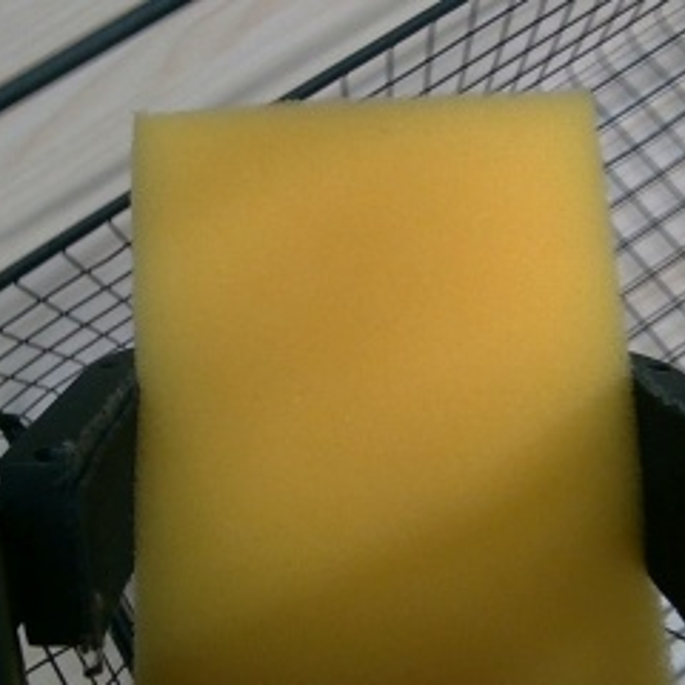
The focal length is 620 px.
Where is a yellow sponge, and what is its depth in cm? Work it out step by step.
Position in the image: (378, 401)
Opposite edges: (140, 395), (628, 389)
Span in the image = sqrt((628 - 140)^2 + (395 - 389)^2) = 488 px
Actual span: about 6.4 cm
Distance from the camera = focal length * actual span / span in the image = 620 * 6.4 / 488 = 8.1 cm
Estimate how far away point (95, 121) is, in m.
0.233
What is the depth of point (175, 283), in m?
0.083
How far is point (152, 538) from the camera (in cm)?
7.9
